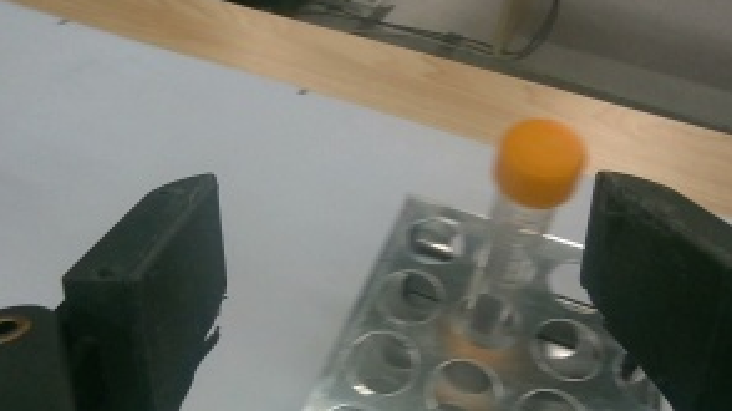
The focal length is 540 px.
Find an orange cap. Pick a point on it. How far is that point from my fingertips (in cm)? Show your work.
Where the fingertips would meet: at (408, 245), depth ≈ 11.2 cm
Orange cap: at (539, 148), depth ≈ 12.9 cm
Forward = object depth - fingertip depth = 12.9 - 11.2 = 1.7 cm
Right of the fingertips ≈ 3.3 cm
Down from the fingertips ≈ -2.2 cm
Distance = sqrt(forward^2 + right^2 + down^2) = sqrt(1.7^2 + 3.3^2 + (-2.2)^2) = 4.3 cm
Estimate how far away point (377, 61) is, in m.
0.407
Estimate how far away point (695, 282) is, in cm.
7.6
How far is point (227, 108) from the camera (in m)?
0.335
